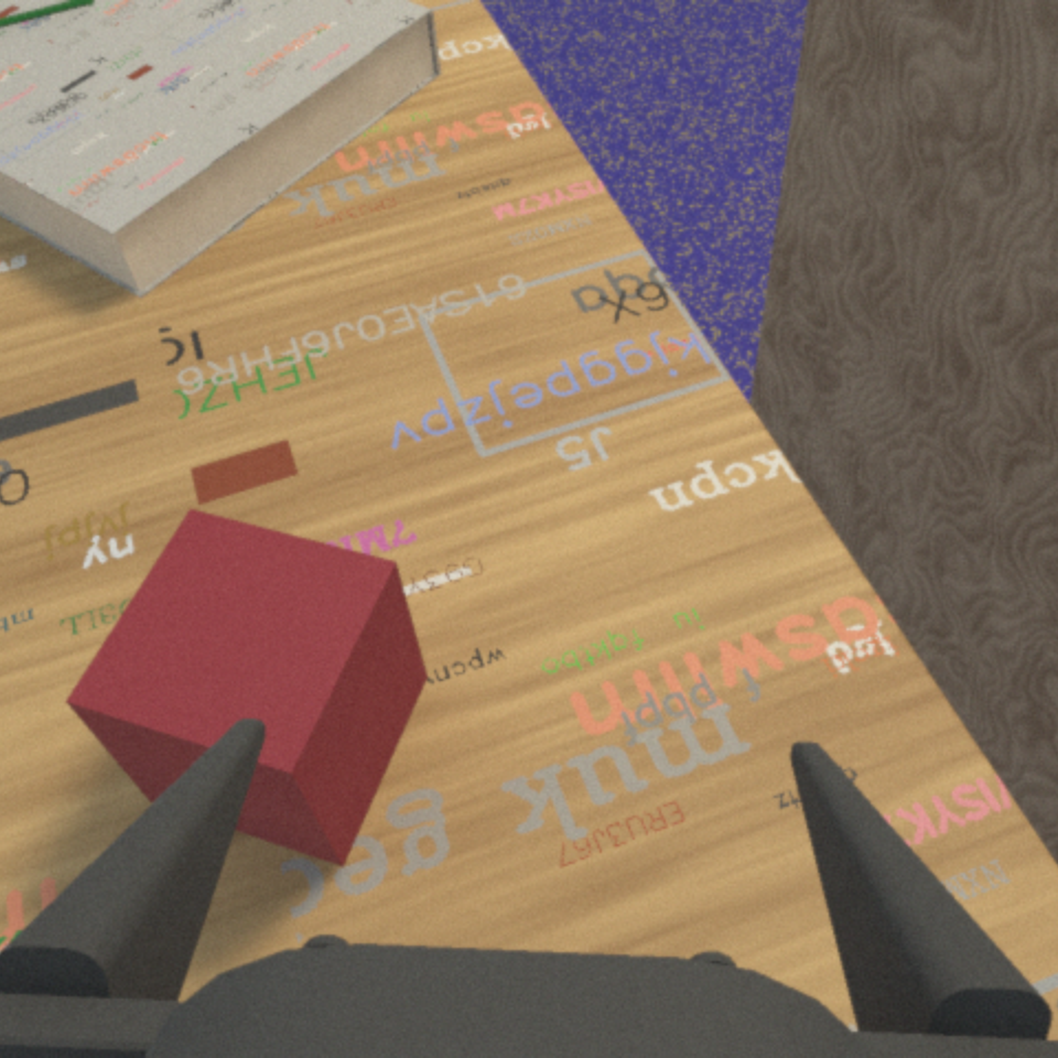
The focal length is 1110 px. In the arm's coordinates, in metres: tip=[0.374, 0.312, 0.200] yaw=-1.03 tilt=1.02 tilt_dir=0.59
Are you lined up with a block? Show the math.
Block: pixel (267, 660)
Spot straight below the gripper: (556, 950)
Error right in the image ≈ -0.062 m
Error up in the image ≈ 0.044 m
Image right, in the arm's axes = (cos(yaw), sin(yaw)) = (cos(-1.03), sin(-1.03)) = (0.515, -0.857)
Image up, in the arm's axes = (-sin(yaw), cos(yaw)) = (0.857, 0.515)
Move = error right × image right + error up × image up = -0.062 × (0.515, -0.857) + 0.044 × (0.857, 0.515) = (0.006, 0.076) m
Goal = tip + move = (0.374, 0.312) + (0.006, 0.076) = (0.380, 0.388) m
Length of the move = √(0.006² + 0.076²) = 0.076 m
Lined up (within 0.02 m)? 0.076 ≥ 0.02, so no
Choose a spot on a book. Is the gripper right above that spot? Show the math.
Book: pixel (120, 109)
Spot straight below the gripper: (556, 950)
Error right in the image ≈ -0.172 m
Error up in the image ≈ 0.298 m
Image right, in the arm's axes = (cos(yaw), sin(yaw)) = (cos(-1.03), sin(-1.03)) = (0.515, -0.857)
Image up, in the arm's axes = (-sin(yaw), cos(yaw)) = (0.857, 0.515)
Move = error right × image right + error up × image up = -0.172 × (0.515, -0.857) + 0.298 × (0.857, 0.515) = (0.167, 0.301) m
Goal = tip + move = (0.374, 0.312) + (0.167, 0.301) = (0.541, 0.613) m
Length of the move = √(0.167² + 0.301²) = 0.344 m
Lined up (within 0.02 m)? 0.344 ≥ 0.02, so no
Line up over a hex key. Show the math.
Hex key: pixel (29, 16)
Spot straight below the gripper: (556, 950)
Error right in the image ≈ -0.227 m
Error up in the image ≈ 0.365 m
Image right, in the arm's axes = (cos(yaw), sin(yaw)) = (cos(-1.03), sin(-1.03)) = (0.515, -0.857)
Image up, in the arm's axes = (-sin(yaw), cos(yaw)) = (0.857, 0.515)
Move = error right × image right + error up × image up = -0.227 × (0.515, -0.857) + 0.365 × (0.857, 0.515) = (0.196, 0.383) m
Goal = tip + move = (0.374, 0.312) + (0.196, 0.383) = (0.570, 0.695) m
Length of the move = √(0.196² + 0.383²) = 0.430 m
Lined up already (within 0.02 m)? 0.430 ≥ 0.02, so no
